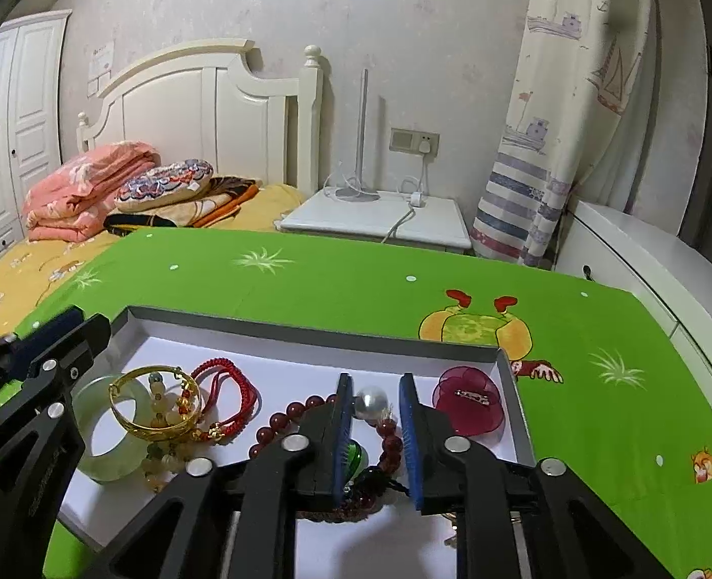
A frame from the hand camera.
How far back from the lens is the white nightstand seen at [373, 216] in metres? Number only.
0.883

Using depth, how far is the curtain seen at [550, 176] from the white nightstand seen at [373, 216] in metres? Number only.
0.499

How far do you reckon the point at [640, 321] is from the white pearl seen at [371, 402] in metres? Number only.
0.351

